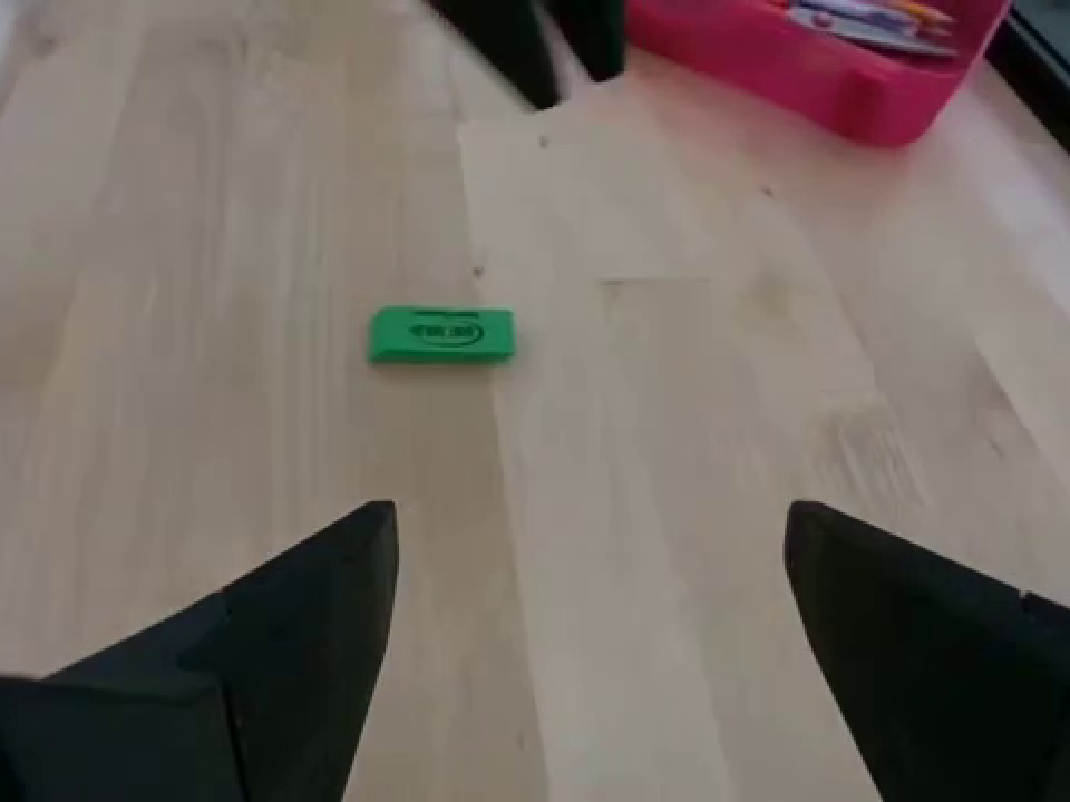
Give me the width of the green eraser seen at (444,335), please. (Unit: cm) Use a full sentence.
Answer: From the image, the width of the green eraser seen at (444,335) is estimated at 2.0 cm.
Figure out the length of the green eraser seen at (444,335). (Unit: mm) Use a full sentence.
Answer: The overall length of the green eraser seen at (444,335) works out to 49 mm.
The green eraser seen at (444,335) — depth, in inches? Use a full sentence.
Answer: The distance between the lens and the green eraser seen at (444,335) is 9.6 in.
